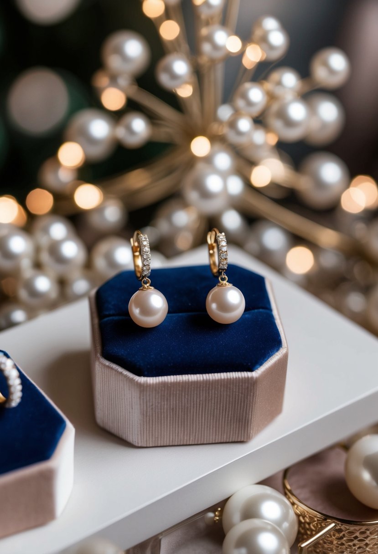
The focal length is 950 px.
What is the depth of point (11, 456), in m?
0.219
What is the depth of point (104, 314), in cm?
25.5
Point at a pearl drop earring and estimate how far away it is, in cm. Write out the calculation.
Pixel: (146, 295)
Endpoints: (137, 231), (151, 326)
Span in pixels = sqrt((151 - 137)^2 + (326 - 231)^2) = 96 px
True span: about 2.5 cm
Depth = focal length * true span / span in pixels = 950 * 2.5 / 96 = 24.7 cm
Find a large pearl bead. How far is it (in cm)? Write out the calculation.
Pixel: (261, 510)
Endpoints: (226, 502), (296, 518)
Span in pixels = sqrt((296 - 226)^2 + (518 - 502)^2) = 72 px
True span: about 1.8 cm
Depth = focal length * true span / span in pixels = 950 * 1.8 / 72 = 23.8 cm
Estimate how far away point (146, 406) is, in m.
0.238
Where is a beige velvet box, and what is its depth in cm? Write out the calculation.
Pixel: (184, 394)
Endpoints: (93, 387), (282, 399)
Span in pixels = sqrt((282 - 93)^2 + (399 - 387)^2) = 189 px
True span: about 4.8 cm
Depth = focal length * true span / span in pixels = 950 * 4.8 / 189 = 24.1 cm
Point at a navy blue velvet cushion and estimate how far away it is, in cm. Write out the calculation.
Pixel: (187, 325)
Endpoints: (99, 323), (277, 328)
Span in pixels = sqrt((277 - 99)^2 + (328 - 323)^2) = 178 px
True span: about 4.7 cm
Depth = focal length * true span / span in pixels = 950 * 4.7 / 178 = 25.1 cm
